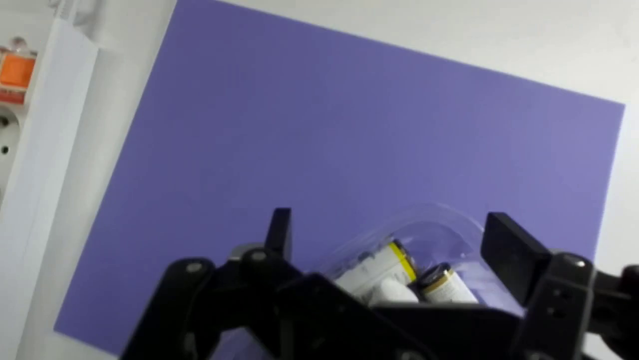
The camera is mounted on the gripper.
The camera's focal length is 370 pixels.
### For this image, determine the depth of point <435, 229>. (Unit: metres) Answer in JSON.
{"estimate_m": 0.248}

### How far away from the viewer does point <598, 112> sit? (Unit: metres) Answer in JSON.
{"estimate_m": 0.249}

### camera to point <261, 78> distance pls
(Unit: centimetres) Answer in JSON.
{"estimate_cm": 27.2}

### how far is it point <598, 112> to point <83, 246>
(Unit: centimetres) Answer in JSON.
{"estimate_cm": 37.4}

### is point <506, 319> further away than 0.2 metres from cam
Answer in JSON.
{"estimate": false}

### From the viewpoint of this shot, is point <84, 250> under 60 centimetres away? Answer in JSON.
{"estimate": true}

